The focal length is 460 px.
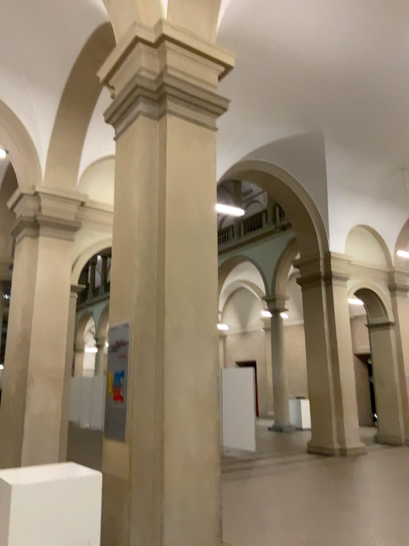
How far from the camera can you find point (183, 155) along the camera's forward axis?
406cm

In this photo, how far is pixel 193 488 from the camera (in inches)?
136

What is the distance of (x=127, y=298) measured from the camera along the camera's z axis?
385 cm

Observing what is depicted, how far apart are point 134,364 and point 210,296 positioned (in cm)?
85

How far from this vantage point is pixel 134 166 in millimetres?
4148

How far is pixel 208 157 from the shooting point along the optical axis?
165 inches

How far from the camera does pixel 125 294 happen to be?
3.88 meters

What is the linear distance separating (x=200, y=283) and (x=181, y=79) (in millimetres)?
1916

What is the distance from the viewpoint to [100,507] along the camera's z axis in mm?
3455

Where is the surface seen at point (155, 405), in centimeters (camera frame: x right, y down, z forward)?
(-39, 104, 355)

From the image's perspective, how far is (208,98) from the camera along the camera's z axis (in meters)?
4.27

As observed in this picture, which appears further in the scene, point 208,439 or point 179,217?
point 179,217

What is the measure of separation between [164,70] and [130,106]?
46 cm

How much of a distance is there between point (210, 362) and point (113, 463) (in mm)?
1093

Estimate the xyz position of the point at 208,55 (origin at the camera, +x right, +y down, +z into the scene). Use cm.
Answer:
(3, -205, 434)

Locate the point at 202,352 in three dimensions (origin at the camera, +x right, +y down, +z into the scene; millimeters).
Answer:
(-24, 657, 3721)

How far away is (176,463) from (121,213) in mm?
2173

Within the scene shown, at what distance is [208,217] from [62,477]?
2319 millimetres

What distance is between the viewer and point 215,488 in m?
3.55
